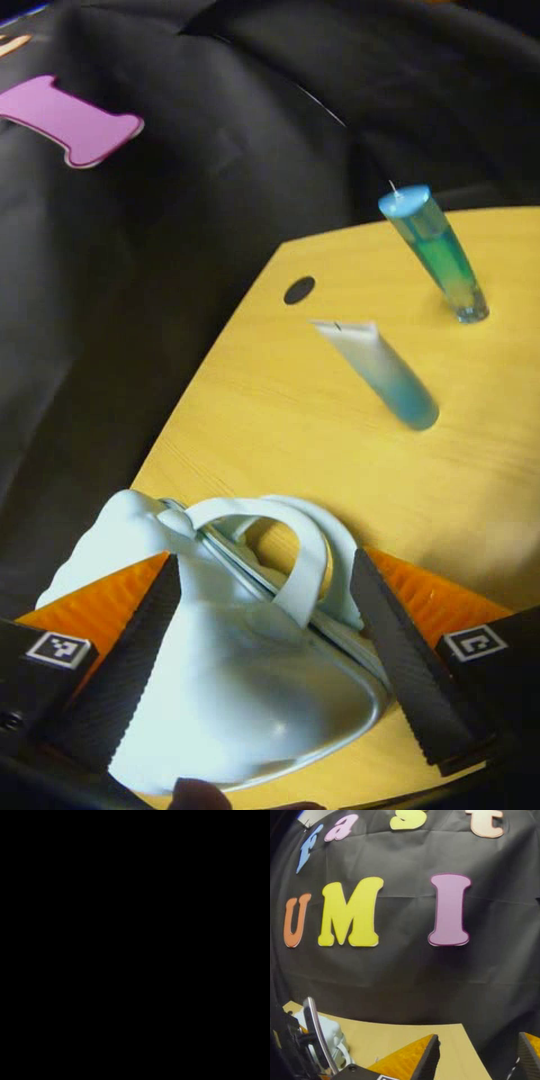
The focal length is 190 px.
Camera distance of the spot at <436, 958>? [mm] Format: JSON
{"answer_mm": 729}
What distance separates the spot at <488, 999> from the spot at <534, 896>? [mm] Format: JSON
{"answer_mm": 563}
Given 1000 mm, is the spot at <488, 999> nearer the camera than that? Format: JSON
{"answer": true}
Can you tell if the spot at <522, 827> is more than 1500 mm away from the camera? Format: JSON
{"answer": false}
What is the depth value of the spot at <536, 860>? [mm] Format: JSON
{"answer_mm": 683}
